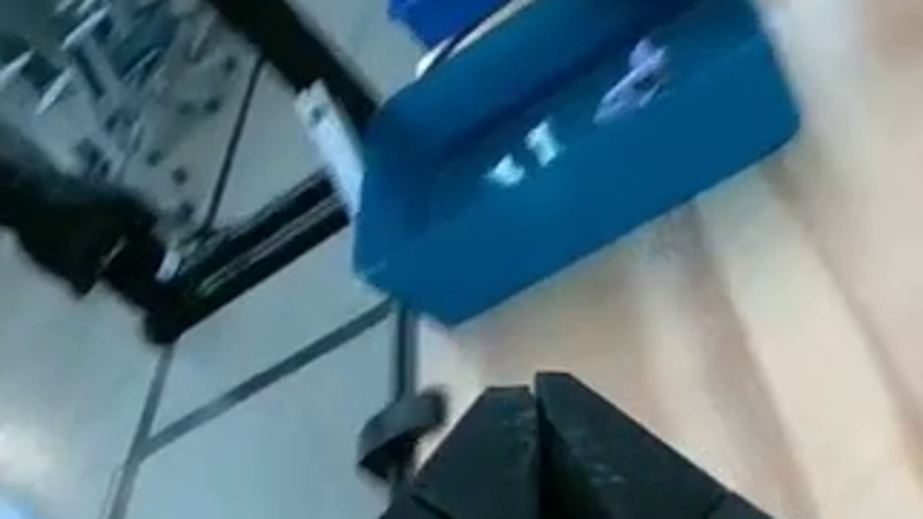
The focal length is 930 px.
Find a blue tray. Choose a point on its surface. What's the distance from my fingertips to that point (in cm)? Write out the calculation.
Where the fingertips would meet: pixel (526, 413), depth ≈ 10.9 cm
Blue tray: pixel (511, 118), depth ≈ 64.4 cm
Ahead = object depth - fingertip depth = 64.4 - 10.9 = 53.5 cm
Right of the fingertips ≈ 4.2 cm
Down from the fingertips ≈ -11.2 cm
Straight-line distance = sqrt(ahead^2 + right^2 + down^2) = sqrt(53.5^2 + 4.2^2 + (-11.2)^2) = 54.8 cm
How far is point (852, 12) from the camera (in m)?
0.505
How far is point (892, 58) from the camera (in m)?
0.463
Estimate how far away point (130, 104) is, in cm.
387.0
